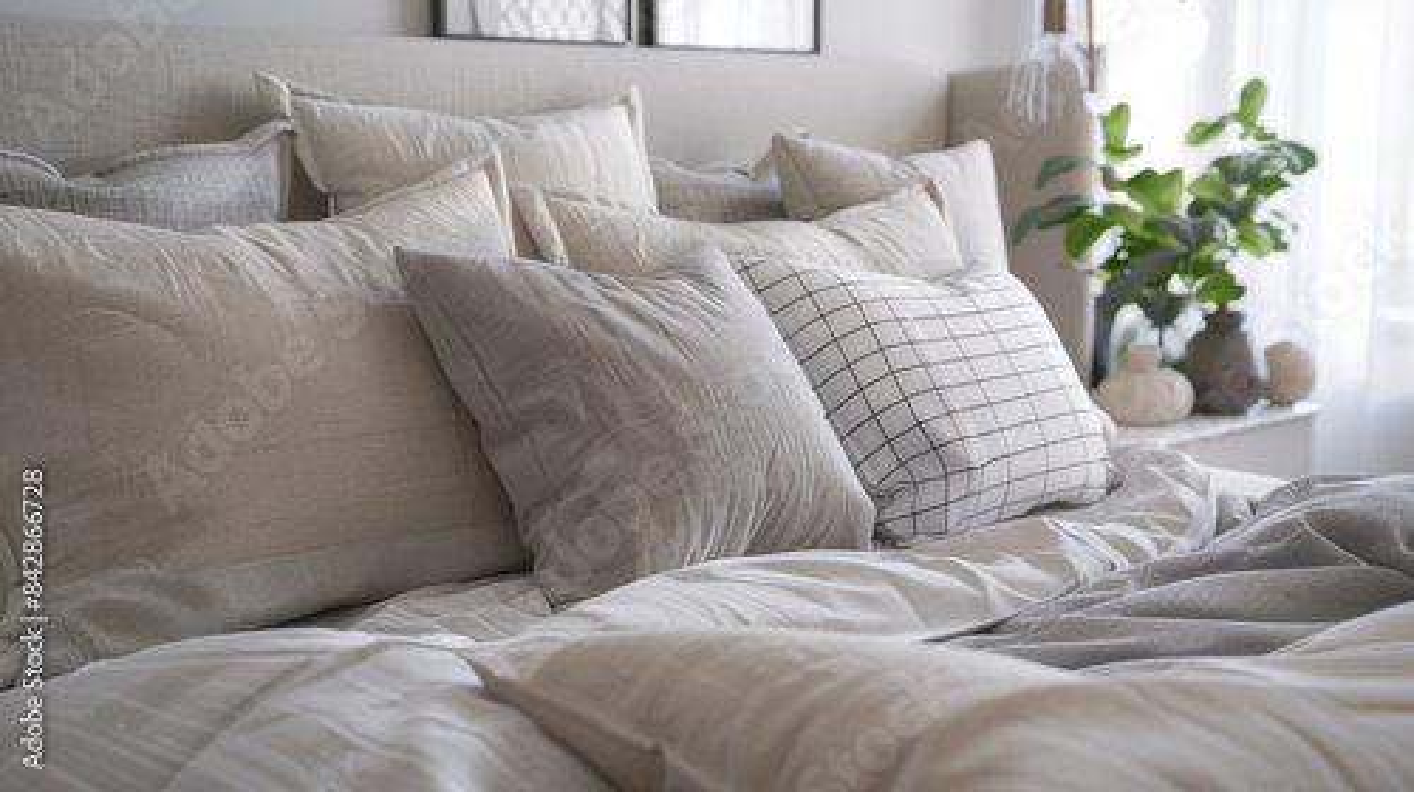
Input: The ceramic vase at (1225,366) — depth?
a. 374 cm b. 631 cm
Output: a.
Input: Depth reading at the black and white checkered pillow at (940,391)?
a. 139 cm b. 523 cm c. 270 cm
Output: c.
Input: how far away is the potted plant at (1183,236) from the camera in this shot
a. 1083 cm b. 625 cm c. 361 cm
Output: c.
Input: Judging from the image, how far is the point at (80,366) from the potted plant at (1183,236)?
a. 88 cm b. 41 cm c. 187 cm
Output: c.
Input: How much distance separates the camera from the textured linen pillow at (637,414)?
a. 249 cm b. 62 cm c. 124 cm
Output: a.
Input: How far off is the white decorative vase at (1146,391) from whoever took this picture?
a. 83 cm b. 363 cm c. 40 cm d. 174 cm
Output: b.
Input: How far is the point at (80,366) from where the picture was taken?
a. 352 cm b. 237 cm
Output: b.
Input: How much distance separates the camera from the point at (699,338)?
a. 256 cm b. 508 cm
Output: a.
